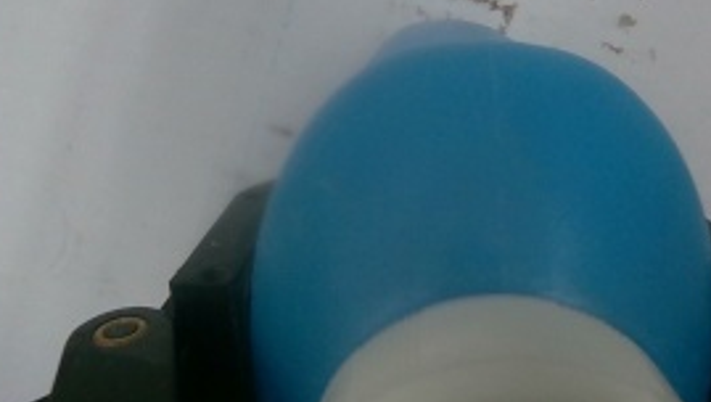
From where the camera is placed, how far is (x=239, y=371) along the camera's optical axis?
0.260 ft

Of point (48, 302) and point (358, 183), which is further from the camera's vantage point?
point (48, 302)

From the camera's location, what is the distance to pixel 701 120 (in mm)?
205

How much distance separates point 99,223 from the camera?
0.24 m

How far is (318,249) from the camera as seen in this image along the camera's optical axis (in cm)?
7.5

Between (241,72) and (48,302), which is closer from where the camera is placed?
(241,72)

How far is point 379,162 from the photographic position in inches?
2.95

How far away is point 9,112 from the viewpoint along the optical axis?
9.16 inches

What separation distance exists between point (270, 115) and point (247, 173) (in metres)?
0.03

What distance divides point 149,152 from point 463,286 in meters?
0.19

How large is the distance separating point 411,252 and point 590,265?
22mm

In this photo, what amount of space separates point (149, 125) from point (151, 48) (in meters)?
0.03

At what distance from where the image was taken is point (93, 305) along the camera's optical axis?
25.2 cm

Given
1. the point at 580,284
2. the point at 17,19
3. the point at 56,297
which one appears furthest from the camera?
the point at 56,297

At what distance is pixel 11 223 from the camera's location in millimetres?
246

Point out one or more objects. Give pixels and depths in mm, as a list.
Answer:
- blue bottle [482,210]: 70 mm

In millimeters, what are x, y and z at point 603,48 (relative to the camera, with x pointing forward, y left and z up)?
(202, -91, 56)

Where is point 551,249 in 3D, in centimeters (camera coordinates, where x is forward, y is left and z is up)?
(6.8, -2.4, -0.6)
